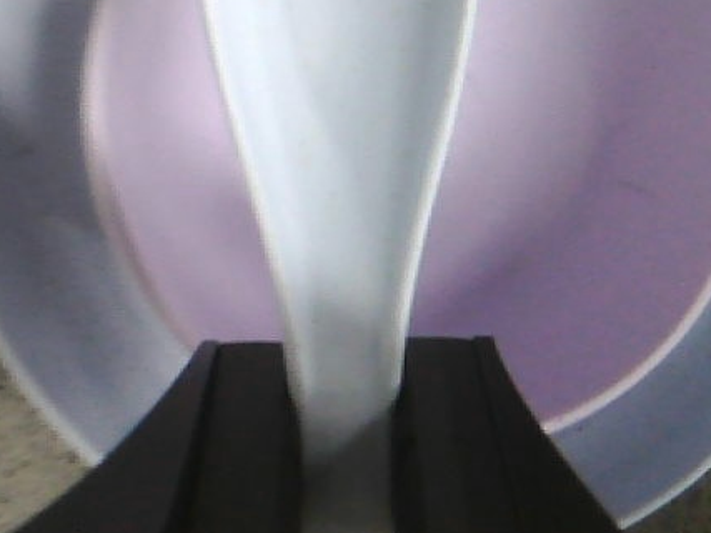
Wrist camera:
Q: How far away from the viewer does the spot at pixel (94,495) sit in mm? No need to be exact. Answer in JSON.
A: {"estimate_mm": 78}
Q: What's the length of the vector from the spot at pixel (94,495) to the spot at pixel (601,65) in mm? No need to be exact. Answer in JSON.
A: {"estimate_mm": 156}
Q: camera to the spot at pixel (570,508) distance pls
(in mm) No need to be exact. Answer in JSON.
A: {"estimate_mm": 81}
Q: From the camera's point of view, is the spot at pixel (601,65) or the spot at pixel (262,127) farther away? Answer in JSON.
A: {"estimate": "spot at pixel (601,65)"}
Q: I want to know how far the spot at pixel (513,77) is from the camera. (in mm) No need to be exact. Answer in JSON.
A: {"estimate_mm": 200}
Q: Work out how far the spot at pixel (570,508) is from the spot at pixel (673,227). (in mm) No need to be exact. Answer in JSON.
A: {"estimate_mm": 121}
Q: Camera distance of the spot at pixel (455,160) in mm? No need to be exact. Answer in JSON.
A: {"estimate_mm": 203}
